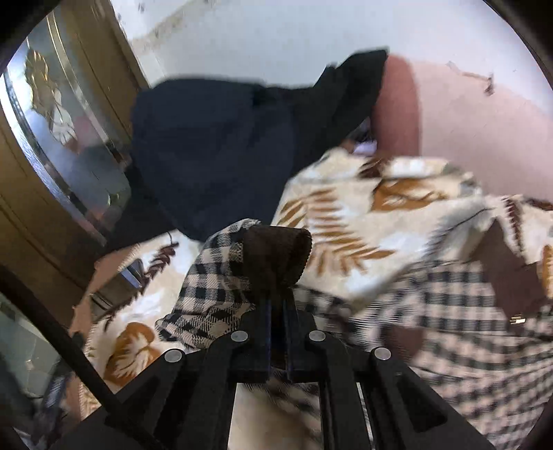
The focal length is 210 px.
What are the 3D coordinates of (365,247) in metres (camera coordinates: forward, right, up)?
(0.256, 0.119, -0.014)

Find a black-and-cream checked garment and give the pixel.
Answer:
(459,332)

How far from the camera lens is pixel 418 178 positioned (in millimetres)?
281

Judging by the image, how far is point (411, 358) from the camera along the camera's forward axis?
0.440 ft

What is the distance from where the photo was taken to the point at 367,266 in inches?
9.47

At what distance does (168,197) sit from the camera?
26.8 centimetres

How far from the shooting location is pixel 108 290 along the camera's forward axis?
320mm

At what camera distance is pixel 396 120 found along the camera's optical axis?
292 millimetres

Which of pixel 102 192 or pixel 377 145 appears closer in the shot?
pixel 377 145

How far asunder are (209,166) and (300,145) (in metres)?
0.15

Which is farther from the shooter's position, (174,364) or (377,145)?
(377,145)

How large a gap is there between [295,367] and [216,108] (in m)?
0.32

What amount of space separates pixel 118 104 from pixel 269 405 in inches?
41.31

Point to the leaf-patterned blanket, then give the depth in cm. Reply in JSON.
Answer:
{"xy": [352, 221], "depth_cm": 28.3}

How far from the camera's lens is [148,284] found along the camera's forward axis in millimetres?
309

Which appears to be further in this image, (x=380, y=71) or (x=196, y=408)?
(x=380, y=71)

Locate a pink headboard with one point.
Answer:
(466, 124)

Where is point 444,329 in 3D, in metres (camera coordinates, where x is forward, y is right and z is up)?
(0.142, 0.168, -0.091)

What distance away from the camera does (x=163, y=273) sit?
0.32 metres

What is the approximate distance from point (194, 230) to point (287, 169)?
16.4 centimetres
